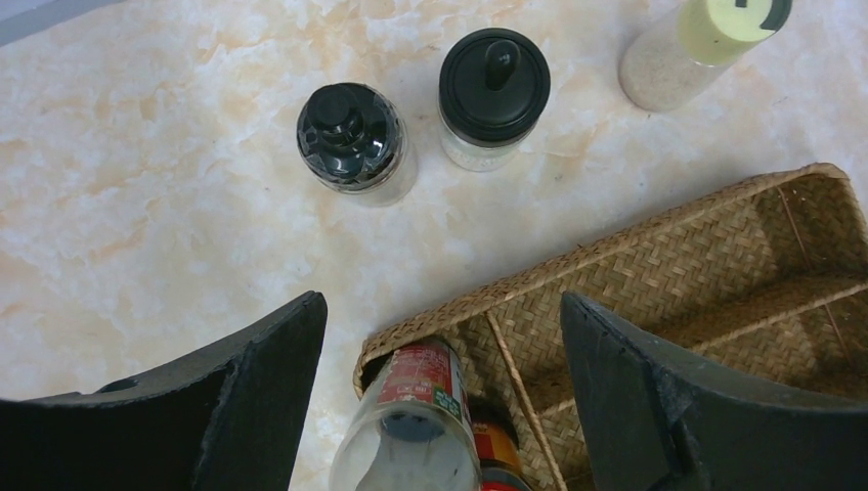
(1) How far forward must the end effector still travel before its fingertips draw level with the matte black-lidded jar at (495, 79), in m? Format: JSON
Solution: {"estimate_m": 0.130}
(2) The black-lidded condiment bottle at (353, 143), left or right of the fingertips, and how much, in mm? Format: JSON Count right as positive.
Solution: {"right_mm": -46}
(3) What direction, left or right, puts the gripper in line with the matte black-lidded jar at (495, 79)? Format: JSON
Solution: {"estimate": "right"}
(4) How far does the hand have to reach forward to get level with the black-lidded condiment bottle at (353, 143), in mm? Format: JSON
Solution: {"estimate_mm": 109}
